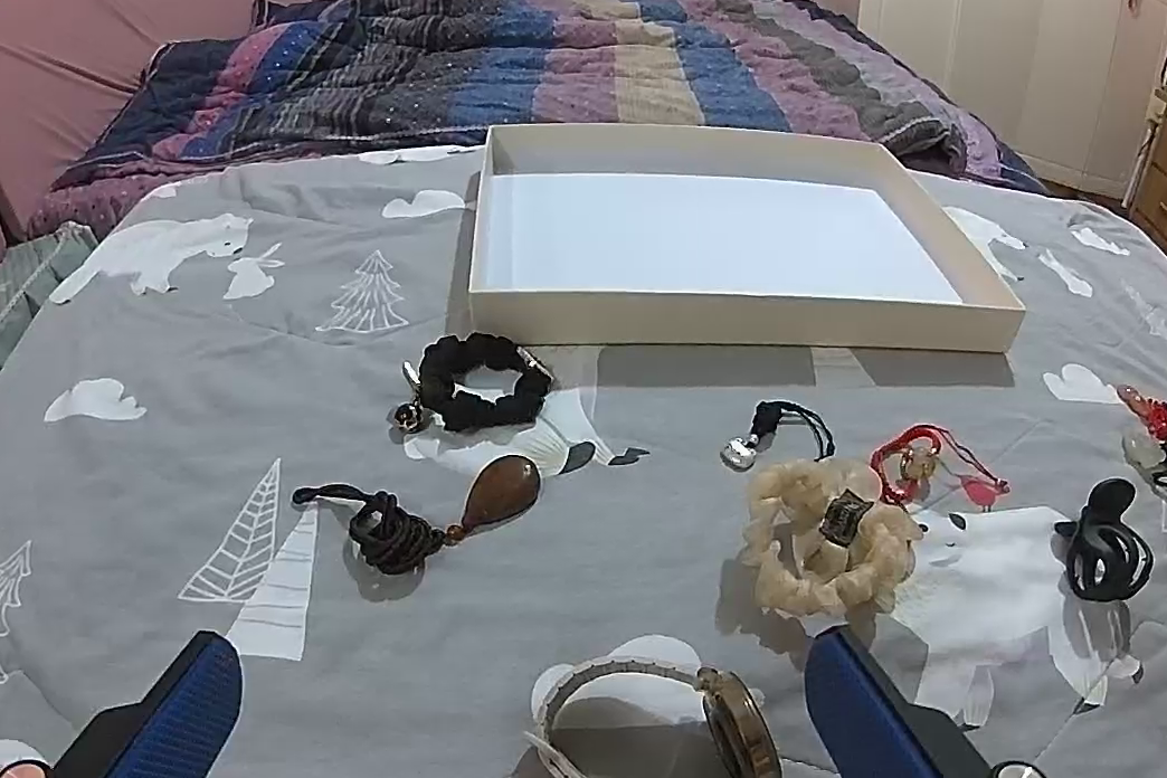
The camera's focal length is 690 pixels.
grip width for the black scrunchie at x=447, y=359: 6.2 cm
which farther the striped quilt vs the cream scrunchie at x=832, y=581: the striped quilt
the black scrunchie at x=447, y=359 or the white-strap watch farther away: the black scrunchie
